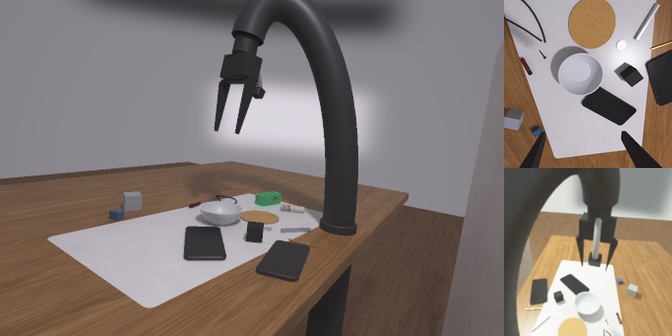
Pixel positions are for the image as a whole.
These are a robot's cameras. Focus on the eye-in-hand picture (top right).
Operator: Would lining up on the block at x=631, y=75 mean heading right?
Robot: Yes.
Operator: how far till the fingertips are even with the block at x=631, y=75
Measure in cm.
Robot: The approach-axis offset between the TCP and the block at x=631, y=75 is 18.0 centimeters.
